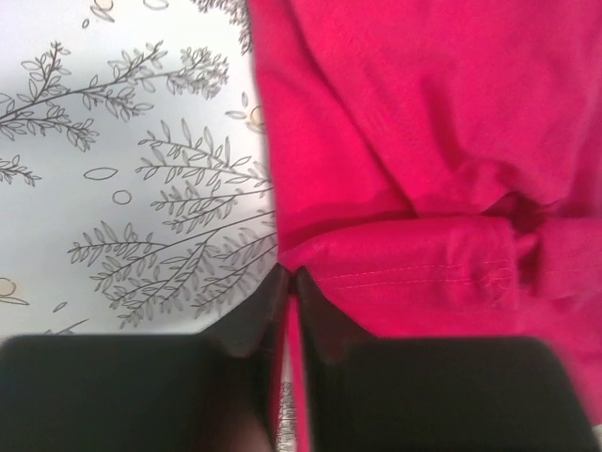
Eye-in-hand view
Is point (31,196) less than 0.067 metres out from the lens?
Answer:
No.
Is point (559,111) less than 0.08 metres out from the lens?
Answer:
No.
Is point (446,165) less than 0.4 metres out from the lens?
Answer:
Yes.
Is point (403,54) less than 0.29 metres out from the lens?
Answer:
Yes.
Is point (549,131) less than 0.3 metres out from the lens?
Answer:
Yes.
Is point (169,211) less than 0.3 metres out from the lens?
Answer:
Yes.
